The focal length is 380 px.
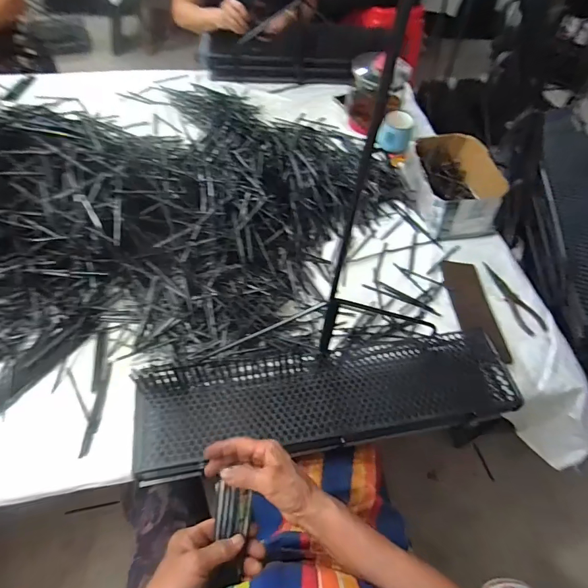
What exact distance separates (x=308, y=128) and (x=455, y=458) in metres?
1.143

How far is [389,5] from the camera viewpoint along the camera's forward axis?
220.0 centimetres

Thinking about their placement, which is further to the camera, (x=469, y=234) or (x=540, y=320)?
(x=469, y=234)

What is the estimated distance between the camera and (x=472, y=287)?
87.8 centimetres

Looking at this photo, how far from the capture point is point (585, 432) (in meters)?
0.802

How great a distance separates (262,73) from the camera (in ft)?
4.448

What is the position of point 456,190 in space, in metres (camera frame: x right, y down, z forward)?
(0.444, -0.282, 1.047)

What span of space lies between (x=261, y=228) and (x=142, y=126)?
58.4cm

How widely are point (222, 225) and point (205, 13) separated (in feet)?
3.042

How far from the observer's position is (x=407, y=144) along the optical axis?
1.101 m

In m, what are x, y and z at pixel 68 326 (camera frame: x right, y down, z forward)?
(-0.438, 0.064, 0.746)

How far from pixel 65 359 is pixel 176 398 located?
0.269 meters

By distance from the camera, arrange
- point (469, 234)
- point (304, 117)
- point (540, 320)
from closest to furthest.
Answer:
point (540, 320) → point (469, 234) → point (304, 117)

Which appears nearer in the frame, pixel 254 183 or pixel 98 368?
pixel 98 368

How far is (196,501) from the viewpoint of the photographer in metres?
0.610

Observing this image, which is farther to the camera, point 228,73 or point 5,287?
point 228,73

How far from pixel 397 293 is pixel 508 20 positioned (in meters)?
1.676

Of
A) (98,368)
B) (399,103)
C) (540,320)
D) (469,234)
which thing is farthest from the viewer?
(399,103)

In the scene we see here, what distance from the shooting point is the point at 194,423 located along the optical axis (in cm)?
58.3

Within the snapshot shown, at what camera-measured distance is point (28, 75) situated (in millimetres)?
1334

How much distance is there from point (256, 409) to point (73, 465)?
0.307 metres

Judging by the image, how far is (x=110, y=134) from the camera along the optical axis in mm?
772

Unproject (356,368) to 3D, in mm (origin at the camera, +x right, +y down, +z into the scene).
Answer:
(107, 127, 657)
